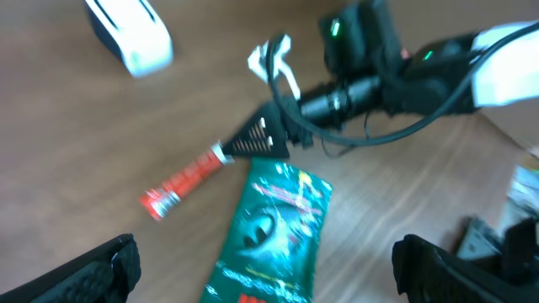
What 3D move, in the hand's own frame, puts the fingertips on the green foil pouch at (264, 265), in inches? A rough figure will do. Just the number. Count right and up and forward as positive. Answer: 0, -8, 7
